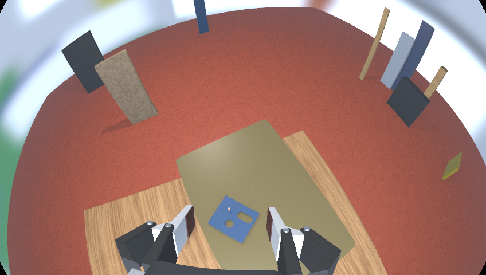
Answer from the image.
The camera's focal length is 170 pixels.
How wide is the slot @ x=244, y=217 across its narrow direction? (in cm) 2
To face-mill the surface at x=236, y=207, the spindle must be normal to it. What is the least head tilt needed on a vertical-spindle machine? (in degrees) 0
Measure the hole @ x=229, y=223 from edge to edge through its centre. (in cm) 2
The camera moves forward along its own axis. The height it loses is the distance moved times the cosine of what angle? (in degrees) 35
